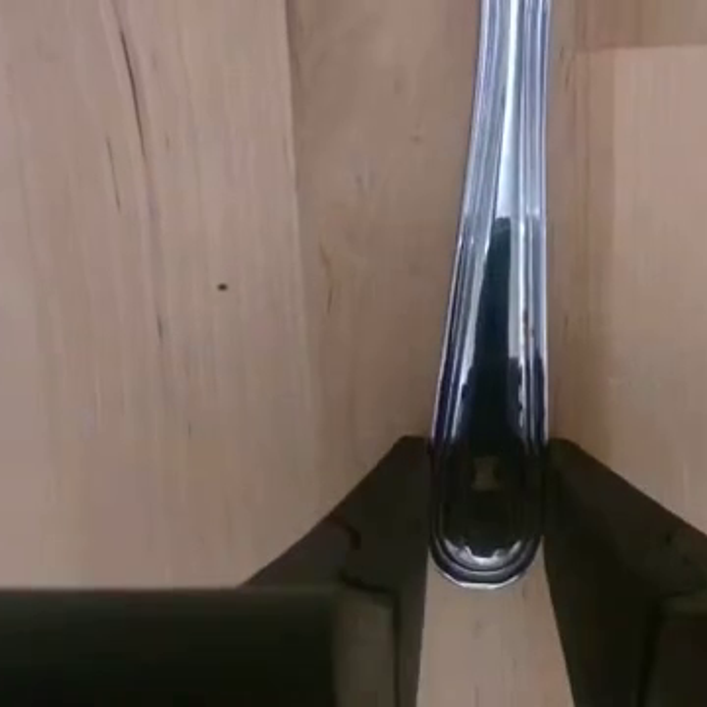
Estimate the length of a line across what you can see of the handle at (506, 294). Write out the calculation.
True size ≈ 1.3 cm
Opposite edges: (451, 294), (545, 294)
Apparent size = 545 - 451 = 94 px
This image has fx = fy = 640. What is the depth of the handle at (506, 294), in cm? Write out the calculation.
Distance = focal length · true size / apparent size = 640 · 1.3 / 94 = 8.9 cm
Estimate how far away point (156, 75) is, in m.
0.09
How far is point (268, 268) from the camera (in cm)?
9.0
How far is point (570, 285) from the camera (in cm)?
9.0
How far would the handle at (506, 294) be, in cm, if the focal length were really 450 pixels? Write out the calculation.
Distance = focal length · true size / apparent size = 450 · 1.3 / 94 = 6.2 cm
